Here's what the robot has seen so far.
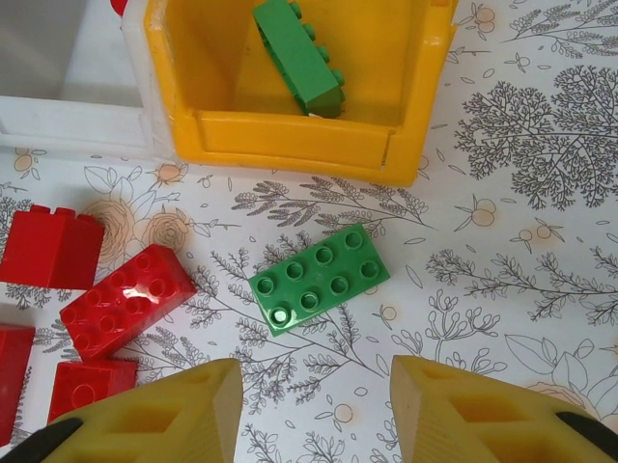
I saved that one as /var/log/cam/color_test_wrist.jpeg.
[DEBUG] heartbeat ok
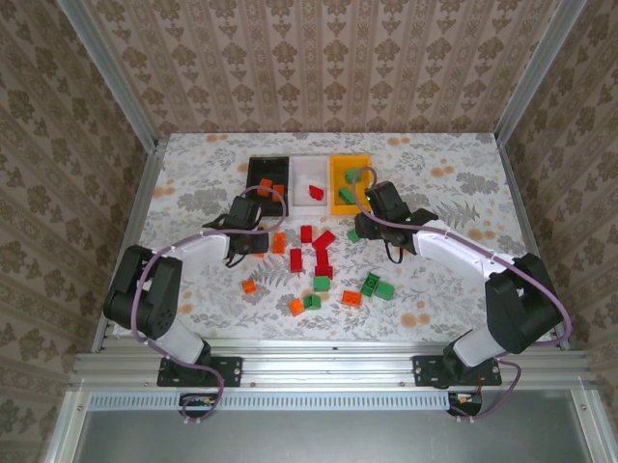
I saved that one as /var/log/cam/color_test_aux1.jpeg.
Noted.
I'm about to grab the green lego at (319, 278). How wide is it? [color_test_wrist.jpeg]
Around 3 centimetres, I'd say.
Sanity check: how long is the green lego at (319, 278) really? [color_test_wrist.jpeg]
It measures roughly 6 centimetres.
